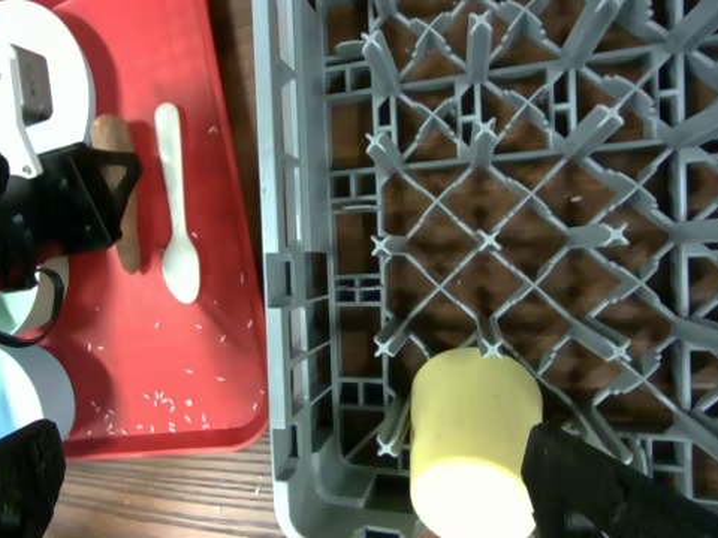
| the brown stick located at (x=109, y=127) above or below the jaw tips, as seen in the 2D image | Above. |
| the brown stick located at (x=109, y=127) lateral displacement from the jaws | 14.4 cm to the left. |
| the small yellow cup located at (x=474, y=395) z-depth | 25.2 cm. |
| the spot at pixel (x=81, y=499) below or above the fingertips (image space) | Below. |
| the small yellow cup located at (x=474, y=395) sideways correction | 9.4 cm to the right. |
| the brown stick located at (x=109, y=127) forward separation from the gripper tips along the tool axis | 31.3 cm. |
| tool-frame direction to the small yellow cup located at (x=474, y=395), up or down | Down. |
